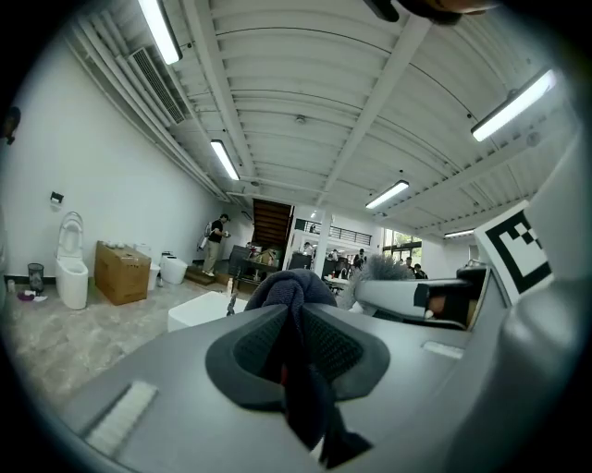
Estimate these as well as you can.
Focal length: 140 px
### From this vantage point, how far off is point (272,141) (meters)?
2.021

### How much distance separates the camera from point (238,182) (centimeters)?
344.7

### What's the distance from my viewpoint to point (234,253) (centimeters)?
347.1

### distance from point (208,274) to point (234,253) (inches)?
33.9

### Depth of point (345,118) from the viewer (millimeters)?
1374

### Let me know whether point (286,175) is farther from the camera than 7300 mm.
no

